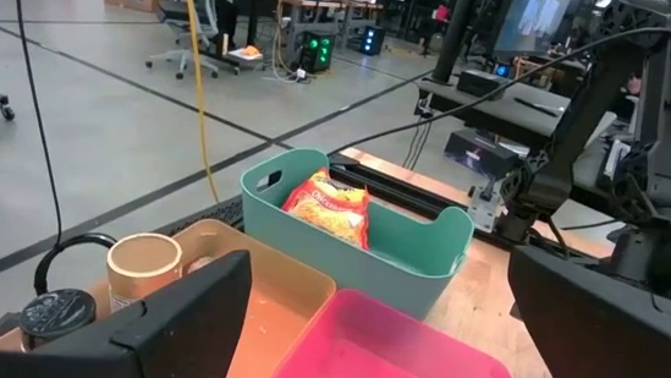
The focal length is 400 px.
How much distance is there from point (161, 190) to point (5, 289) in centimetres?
80.2

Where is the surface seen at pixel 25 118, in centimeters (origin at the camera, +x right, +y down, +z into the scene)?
(-189.4, -43.2, 241.6)

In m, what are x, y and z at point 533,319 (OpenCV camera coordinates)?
(0.048, 0.031, 0.094)

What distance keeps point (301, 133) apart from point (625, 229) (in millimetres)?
2792

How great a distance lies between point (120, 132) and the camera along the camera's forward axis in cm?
249.7

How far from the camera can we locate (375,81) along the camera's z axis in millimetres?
5028

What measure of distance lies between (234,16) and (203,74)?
75.5 centimetres

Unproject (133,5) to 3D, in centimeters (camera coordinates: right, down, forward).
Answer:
(-279.1, -253.7, 548.0)

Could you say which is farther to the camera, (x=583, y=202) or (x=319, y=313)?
(x=583, y=202)

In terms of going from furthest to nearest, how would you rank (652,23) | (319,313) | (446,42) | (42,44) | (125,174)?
1. (42,44)
2. (125,174)
3. (446,42)
4. (652,23)
5. (319,313)

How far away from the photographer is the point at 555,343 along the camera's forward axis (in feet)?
0.282

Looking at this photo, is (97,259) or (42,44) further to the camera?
(42,44)

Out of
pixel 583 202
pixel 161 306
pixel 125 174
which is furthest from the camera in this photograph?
pixel 125 174

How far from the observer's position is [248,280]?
0.350 feet

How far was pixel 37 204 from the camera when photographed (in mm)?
1754

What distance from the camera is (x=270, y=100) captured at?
3.595 m

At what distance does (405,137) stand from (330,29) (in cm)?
219.9

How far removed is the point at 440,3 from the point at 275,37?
8.617 ft

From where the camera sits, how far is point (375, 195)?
0.754 m

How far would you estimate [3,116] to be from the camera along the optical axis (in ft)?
7.738

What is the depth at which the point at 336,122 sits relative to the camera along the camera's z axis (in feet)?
11.304

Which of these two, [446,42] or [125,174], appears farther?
[125,174]

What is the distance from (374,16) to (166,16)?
3.448m
